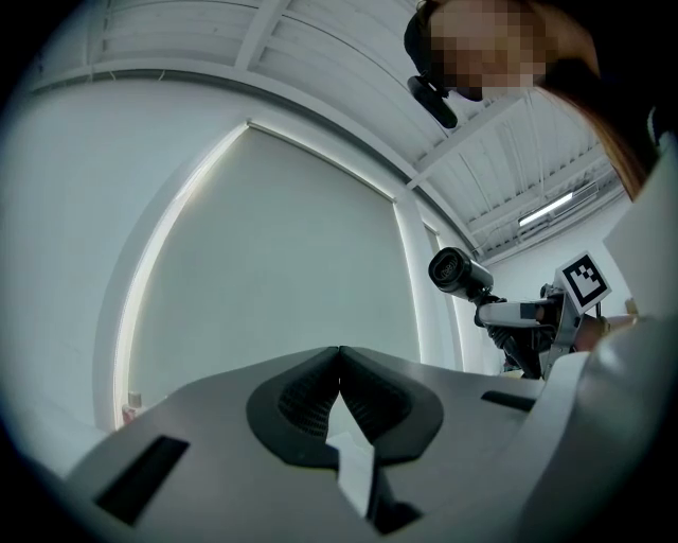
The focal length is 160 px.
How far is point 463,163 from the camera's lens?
1.520 meters

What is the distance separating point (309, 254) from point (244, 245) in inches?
12.70

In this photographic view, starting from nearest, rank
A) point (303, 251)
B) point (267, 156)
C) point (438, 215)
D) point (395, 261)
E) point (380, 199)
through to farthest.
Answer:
point (303, 251) → point (267, 156) → point (395, 261) → point (380, 199) → point (438, 215)

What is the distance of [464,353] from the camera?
1.614 m

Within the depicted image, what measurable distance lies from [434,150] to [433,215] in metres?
0.851

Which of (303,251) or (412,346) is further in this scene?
(412,346)

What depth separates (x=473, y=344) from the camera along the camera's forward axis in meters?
1.617

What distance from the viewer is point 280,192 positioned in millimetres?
863

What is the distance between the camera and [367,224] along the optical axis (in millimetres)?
1240

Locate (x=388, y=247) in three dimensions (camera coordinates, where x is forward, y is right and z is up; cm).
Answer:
(129.1, 40.6, 19.1)

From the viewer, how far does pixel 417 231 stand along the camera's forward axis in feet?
4.828

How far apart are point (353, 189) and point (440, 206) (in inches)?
56.92

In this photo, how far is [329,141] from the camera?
113.9cm

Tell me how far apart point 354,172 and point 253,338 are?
1.575 metres

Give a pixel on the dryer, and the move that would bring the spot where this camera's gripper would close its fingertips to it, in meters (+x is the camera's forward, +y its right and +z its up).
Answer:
(459, 272), offset (0.098, 0.172, 0.051)

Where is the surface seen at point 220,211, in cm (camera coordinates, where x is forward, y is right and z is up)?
(62.1, -55.2, 27.5)

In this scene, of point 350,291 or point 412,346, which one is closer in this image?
point 350,291

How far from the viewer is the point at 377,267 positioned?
1.113m
